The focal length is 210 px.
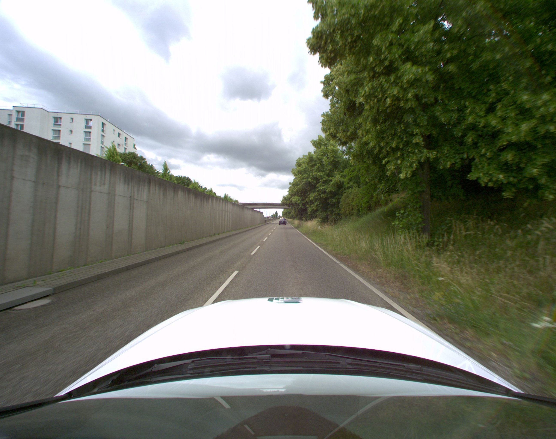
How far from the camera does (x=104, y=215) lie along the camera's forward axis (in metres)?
6.83

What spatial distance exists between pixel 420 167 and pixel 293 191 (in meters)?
15.7

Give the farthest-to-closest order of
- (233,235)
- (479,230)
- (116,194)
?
(233,235), (116,194), (479,230)

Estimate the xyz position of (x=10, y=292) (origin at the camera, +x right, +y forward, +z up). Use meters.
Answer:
(-5.29, 4.05, -1.44)

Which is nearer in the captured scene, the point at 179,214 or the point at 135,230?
the point at 135,230

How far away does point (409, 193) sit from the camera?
6501 millimetres

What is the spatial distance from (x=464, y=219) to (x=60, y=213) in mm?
10883

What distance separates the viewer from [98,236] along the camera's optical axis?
6599mm

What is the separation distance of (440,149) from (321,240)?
9.93m

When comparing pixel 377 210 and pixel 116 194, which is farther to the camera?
pixel 377 210

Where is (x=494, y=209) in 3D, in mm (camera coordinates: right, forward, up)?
(6420, 6273, 266)

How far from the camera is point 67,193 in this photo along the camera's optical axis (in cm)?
564

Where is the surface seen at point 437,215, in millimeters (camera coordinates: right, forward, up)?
(6087, 8161, 107)

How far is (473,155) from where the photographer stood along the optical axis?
16.0 feet

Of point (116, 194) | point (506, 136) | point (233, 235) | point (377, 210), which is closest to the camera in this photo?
point (506, 136)

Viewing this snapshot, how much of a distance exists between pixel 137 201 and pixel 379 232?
10699 millimetres

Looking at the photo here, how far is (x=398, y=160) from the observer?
17.5ft

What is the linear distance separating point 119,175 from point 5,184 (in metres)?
3.18

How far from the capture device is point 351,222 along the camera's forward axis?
15990 millimetres

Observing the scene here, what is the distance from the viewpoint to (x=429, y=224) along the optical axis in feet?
25.4

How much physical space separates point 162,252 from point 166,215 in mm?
2222

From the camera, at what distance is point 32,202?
4834mm

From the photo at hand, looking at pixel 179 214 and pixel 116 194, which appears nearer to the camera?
pixel 116 194
